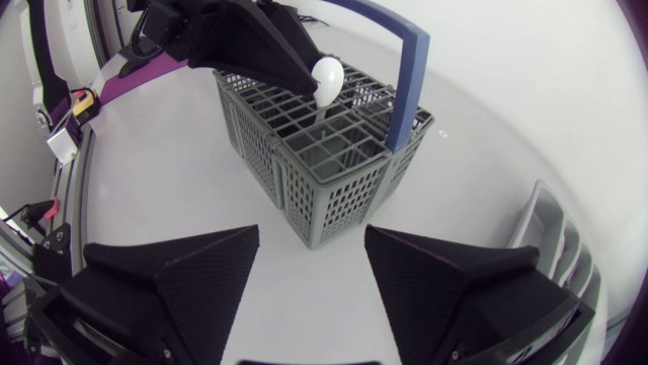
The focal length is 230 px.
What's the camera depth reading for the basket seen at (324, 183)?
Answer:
It's about 0.145 meters away.
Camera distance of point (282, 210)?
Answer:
Depth: 0.263 meters.
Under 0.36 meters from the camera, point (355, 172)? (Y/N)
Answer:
Y
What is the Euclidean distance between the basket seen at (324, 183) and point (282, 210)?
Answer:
Estimated: 0.132 meters.
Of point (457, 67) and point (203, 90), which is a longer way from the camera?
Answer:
Point (457, 67) is further.
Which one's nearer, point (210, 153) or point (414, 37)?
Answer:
Looks like point (414, 37).
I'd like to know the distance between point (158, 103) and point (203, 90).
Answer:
It's about 0.109 meters.
